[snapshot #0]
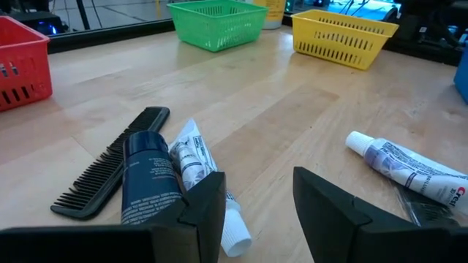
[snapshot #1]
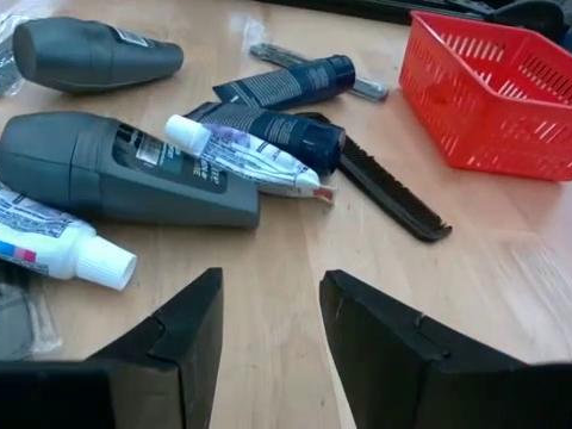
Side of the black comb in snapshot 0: left.
